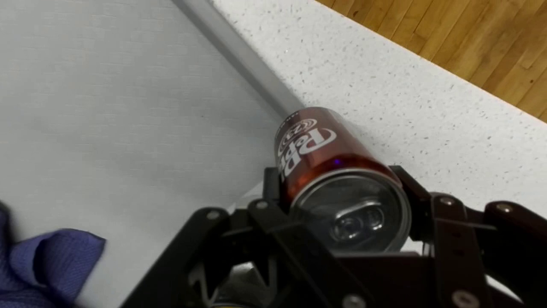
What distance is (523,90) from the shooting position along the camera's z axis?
42.15 inches

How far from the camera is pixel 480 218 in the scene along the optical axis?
0.401 ft

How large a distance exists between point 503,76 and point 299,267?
1258 millimetres

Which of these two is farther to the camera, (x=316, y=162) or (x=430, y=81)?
(x=430, y=81)

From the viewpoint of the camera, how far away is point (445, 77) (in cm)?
25.4

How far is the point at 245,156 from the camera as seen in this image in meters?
0.276

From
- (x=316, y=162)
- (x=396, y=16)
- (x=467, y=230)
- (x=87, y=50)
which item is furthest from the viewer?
(x=396, y=16)

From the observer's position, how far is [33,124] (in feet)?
0.838

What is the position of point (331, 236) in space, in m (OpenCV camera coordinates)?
(0.024, 0.036, 0.137)

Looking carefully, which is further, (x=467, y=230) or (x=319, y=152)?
(x=319, y=152)

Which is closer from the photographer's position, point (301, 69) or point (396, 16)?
point (301, 69)

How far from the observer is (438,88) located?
25.8 centimetres

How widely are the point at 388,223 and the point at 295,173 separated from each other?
4.6 centimetres

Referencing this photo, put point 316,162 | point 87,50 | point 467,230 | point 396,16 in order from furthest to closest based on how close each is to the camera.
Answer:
1. point 396,16
2. point 87,50
3. point 316,162
4. point 467,230

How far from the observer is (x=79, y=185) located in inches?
11.05

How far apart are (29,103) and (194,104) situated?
130 mm

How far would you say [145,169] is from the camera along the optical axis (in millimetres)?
277

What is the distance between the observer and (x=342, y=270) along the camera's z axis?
0.080 m

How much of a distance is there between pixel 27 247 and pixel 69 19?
0.674 feet

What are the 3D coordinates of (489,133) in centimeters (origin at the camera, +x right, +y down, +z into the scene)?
(18.9, -1.8, 27.8)

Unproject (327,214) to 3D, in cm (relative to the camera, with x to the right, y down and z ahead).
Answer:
(2.2, 2.6, 13.3)

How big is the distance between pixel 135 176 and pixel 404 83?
9.60 inches

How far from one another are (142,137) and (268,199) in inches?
7.03
